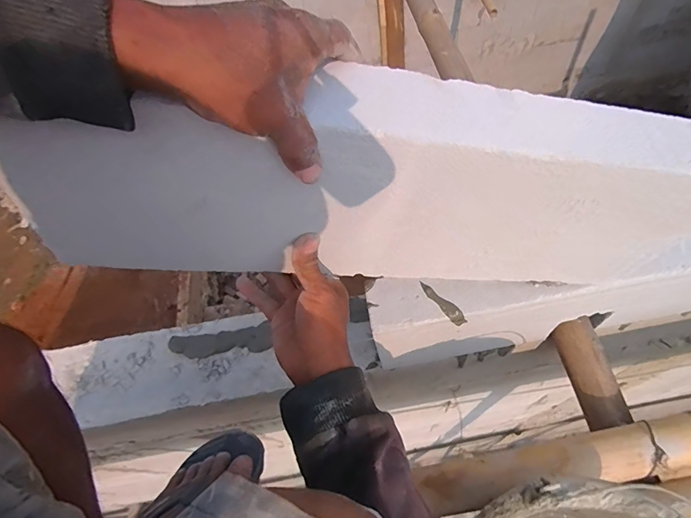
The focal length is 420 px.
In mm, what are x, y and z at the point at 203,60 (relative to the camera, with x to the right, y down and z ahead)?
(-69, -97, 214)

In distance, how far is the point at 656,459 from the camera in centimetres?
48.4

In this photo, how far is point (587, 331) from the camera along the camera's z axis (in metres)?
0.61

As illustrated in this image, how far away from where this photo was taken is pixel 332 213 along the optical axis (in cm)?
34.7

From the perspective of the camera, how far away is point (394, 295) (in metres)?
0.54

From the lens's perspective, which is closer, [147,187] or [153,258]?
[147,187]

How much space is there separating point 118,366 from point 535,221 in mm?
732

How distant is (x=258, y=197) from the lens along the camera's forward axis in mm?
327

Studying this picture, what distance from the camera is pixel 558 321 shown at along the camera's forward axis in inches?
23.50

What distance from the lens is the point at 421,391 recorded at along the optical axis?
86.2cm

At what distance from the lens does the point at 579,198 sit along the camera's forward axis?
347 millimetres

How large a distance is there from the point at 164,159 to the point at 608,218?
0.38 meters

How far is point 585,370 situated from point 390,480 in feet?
1.45

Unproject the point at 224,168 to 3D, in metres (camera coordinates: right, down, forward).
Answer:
(-0.082, -0.063, 0.301)

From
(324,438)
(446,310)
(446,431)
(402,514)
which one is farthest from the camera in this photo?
(446,431)

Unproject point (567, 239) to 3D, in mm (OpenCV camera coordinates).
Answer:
(225, -19, 407)

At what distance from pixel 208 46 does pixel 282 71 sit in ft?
0.13

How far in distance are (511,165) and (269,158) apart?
0.578ft

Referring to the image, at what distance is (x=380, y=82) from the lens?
29.8cm

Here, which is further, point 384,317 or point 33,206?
point 384,317

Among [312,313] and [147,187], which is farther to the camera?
[312,313]

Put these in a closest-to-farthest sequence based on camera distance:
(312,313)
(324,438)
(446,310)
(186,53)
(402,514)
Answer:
(186,53) < (402,514) < (324,438) < (312,313) < (446,310)

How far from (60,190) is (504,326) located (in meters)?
0.52
